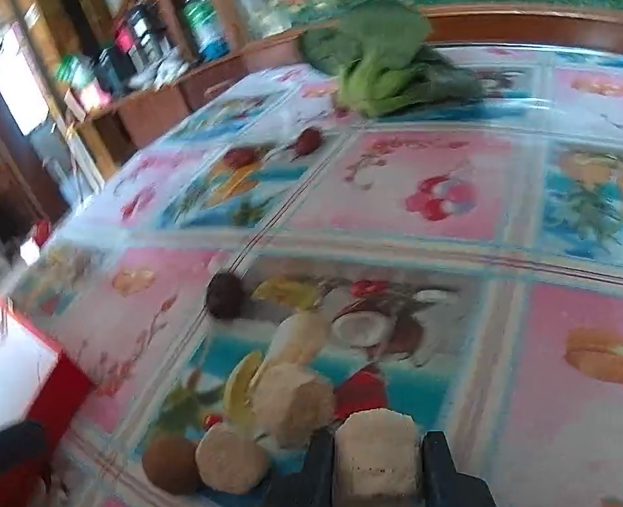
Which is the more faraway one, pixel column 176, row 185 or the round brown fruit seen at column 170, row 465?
The farther one is pixel column 176, row 185.
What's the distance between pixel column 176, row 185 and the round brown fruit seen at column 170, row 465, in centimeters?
Around 29.4 cm, point to point.
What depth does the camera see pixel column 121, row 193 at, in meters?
0.410 m from the camera.
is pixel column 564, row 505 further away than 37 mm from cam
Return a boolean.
true
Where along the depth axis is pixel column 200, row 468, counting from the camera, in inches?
The depth is 5.0 in.
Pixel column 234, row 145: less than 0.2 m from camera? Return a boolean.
false
